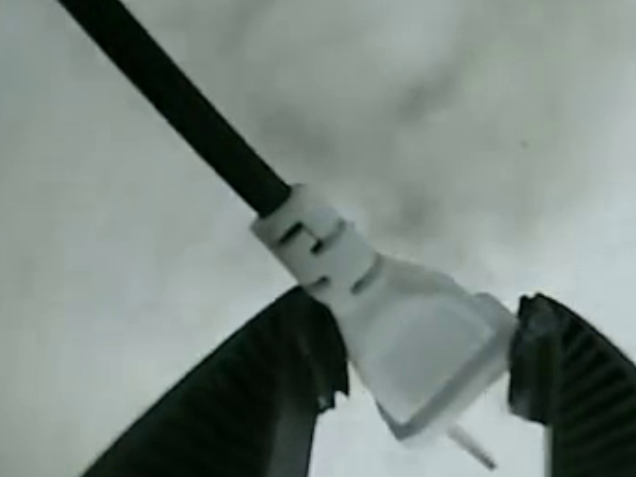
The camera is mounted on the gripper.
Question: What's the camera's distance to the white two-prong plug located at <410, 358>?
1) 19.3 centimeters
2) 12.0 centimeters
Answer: 2

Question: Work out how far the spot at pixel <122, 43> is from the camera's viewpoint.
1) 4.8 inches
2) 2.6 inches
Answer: 1

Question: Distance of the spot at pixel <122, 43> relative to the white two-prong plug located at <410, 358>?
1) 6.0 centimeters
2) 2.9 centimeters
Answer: 1

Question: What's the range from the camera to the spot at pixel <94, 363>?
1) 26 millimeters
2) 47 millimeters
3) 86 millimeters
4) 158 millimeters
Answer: 4

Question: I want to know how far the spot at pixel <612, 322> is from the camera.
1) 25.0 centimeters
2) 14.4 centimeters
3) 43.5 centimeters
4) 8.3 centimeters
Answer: 2

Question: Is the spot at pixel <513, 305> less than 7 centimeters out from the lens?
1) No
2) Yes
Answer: 1

